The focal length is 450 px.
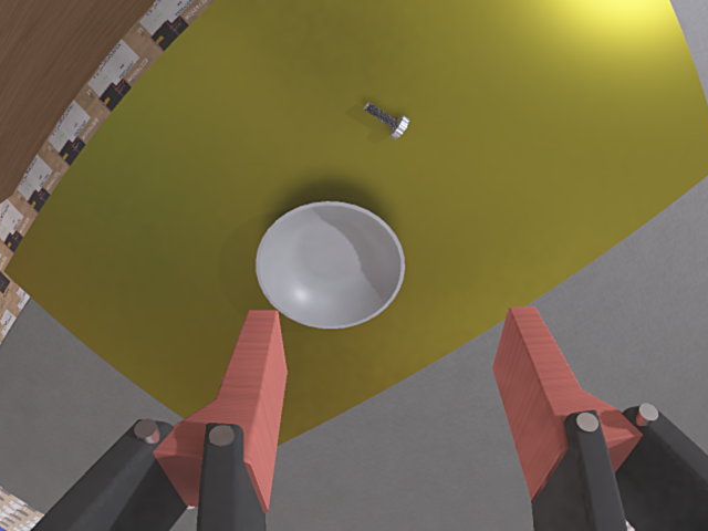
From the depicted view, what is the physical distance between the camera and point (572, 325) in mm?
458

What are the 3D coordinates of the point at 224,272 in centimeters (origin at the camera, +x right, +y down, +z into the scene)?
(-12.2, 0.7, 40.7)

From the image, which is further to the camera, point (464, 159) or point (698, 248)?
point (698, 248)

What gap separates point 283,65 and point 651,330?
510mm

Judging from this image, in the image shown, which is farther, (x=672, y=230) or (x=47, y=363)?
(x=47, y=363)

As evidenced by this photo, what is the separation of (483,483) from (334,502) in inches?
9.34

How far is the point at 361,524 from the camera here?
68.1 cm

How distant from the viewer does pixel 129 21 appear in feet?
2.910

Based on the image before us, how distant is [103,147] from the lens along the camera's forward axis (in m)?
0.337

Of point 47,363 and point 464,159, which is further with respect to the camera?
point 47,363

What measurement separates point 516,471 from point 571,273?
36.8 centimetres

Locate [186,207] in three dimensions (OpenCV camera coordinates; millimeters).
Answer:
(-147, -51, 371)

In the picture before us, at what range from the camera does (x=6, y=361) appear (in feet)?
1.546

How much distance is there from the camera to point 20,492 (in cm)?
68.0

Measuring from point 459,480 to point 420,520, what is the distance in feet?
0.460

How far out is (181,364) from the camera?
469 mm

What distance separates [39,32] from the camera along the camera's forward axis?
21.90 inches
